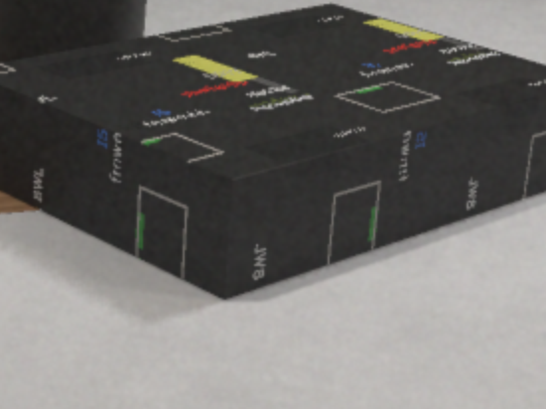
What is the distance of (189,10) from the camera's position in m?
1.201

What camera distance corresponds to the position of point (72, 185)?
2.518 ft

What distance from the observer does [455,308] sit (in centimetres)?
71.8

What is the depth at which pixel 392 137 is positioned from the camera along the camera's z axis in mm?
759

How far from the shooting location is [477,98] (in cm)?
82.8

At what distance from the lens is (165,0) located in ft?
4.020
